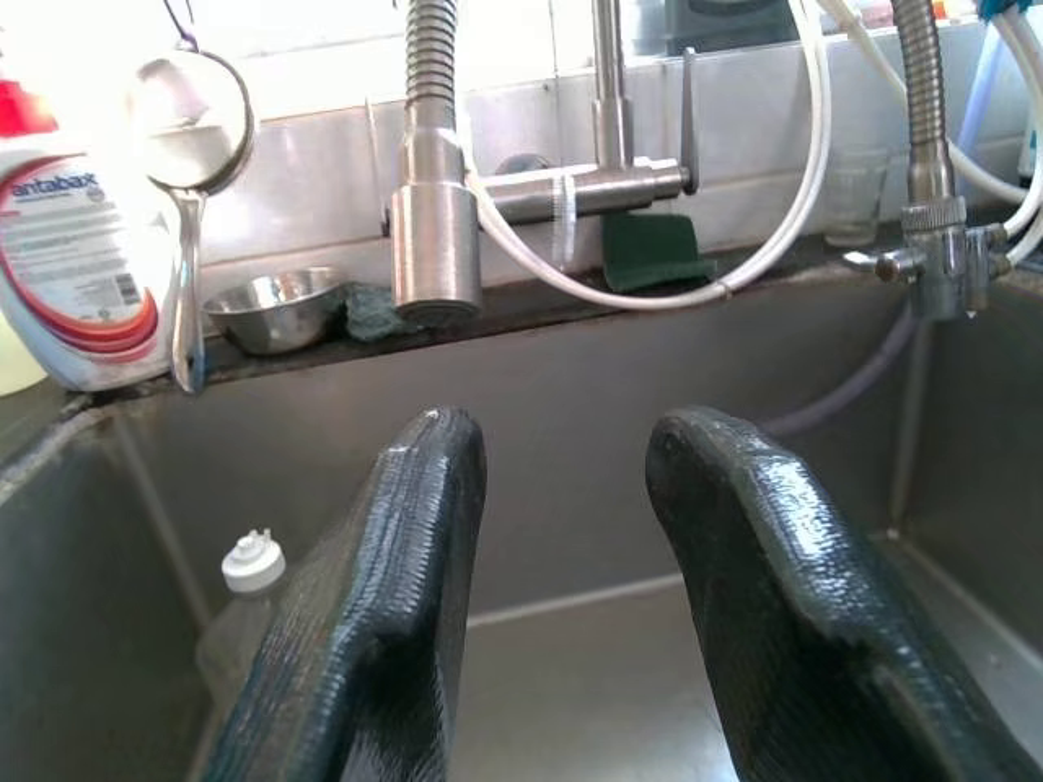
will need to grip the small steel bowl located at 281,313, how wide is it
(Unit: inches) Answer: 3 inches
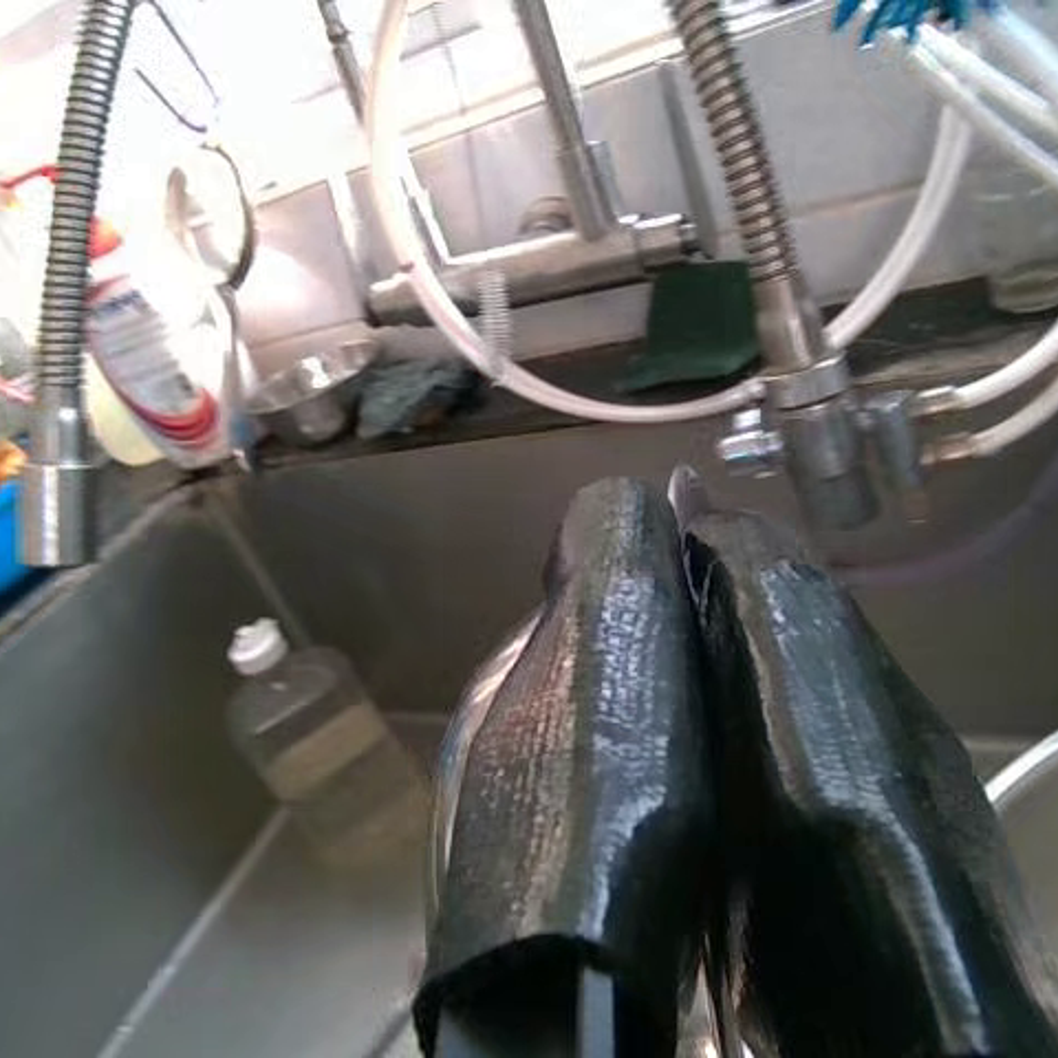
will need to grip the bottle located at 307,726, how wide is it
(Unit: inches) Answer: 3 inches
